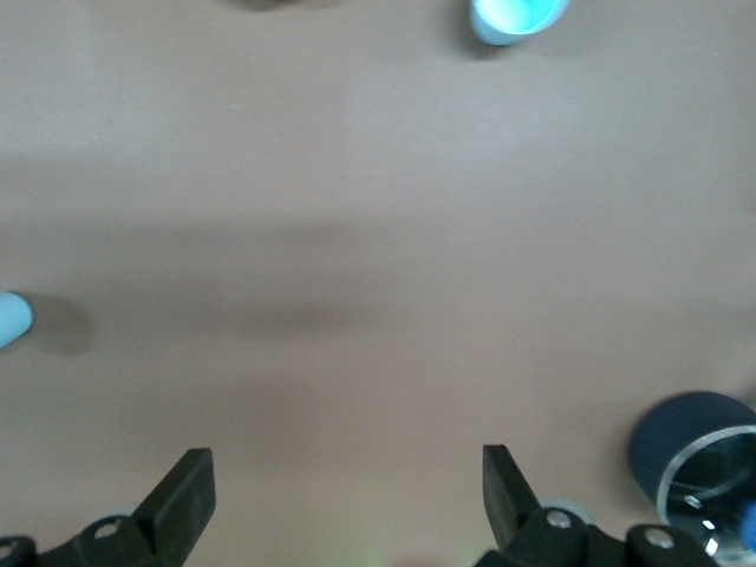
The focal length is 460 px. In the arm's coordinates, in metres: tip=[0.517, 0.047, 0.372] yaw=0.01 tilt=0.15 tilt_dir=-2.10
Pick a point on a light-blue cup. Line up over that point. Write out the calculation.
Light-blue cup: pixel (502, 23)
Where the gripper would land: (393, 257)
Gap right in the image ≈ 0.101 m
Gap up in the image ≈ 0.223 m
Image right, in the arm's axes = (cos(yaw), sin(yaw)) = (cos(0.01), sin(0.01)) = (1.000, 0.010)
Image up, in the arm's axes = (-sin(yaw), cos(yaw)) = (-0.010, 1.000)
Move = gap right * image right + gap up * image up = 0.101 * (1.000, 0.010) + 0.223 * (-0.010, 1.000) = (0.099, 0.224) m
Goal = tip + move = (0.517, 0.047) + (0.099, 0.224) = (0.616, 0.271) m
Length of the move = sqrt(0.099^2 + 0.224^2) = 0.245 m
Lined up already (within 0.02 m)? 0.245 >= 0.02, so no
